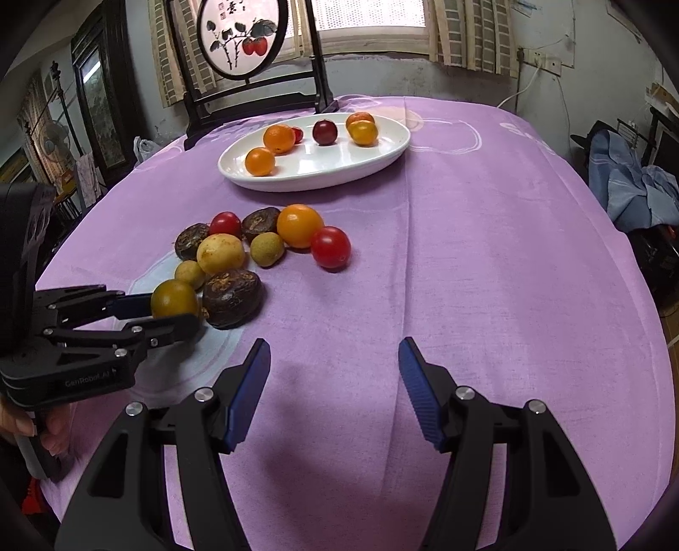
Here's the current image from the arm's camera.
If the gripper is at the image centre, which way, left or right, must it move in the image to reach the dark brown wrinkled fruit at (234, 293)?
left
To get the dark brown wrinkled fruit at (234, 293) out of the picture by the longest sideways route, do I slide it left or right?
right
